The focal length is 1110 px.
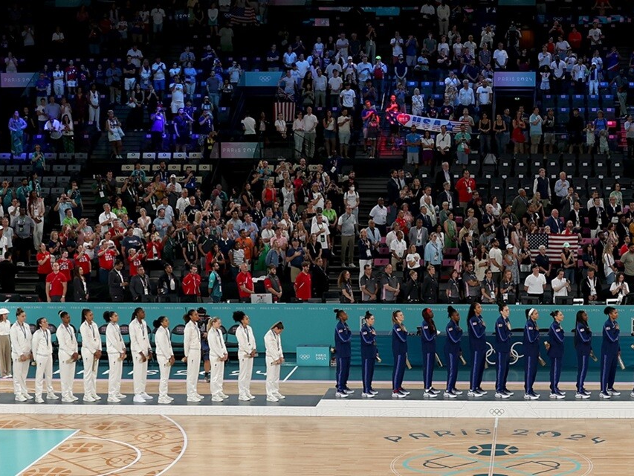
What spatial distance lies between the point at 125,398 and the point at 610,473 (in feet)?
32.2

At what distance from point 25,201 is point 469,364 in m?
13.9

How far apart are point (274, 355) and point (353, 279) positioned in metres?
8.05

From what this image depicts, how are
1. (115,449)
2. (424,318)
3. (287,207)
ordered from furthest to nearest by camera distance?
1. (287,207)
2. (424,318)
3. (115,449)

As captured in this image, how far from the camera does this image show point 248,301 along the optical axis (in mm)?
26704

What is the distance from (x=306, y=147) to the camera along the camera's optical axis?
3319 centimetres

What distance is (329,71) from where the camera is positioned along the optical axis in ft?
115

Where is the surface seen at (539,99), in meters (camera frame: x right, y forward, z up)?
(6.94, 34.56, 4.32)

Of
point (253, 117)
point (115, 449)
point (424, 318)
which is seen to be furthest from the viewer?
point (253, 117)

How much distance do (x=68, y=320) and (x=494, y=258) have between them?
416 inches

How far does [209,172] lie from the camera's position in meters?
33.1

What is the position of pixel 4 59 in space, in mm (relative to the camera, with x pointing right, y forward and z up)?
(-10645, 37754, 6056)

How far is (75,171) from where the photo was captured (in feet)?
111

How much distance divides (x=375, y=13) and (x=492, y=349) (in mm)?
18652

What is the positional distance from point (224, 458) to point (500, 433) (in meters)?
4.84

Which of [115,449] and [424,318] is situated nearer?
[115,449]

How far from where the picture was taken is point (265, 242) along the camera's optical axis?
92.3 feet

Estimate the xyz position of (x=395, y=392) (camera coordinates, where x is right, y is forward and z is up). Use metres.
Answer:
(1.52, 21.64, -3.01)

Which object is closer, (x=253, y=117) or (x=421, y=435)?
(x=421, y=435)

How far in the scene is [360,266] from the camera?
28.5m

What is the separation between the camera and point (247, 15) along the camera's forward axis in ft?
127

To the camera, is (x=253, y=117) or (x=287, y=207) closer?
(x=287, y=207)

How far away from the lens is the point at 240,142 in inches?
1334
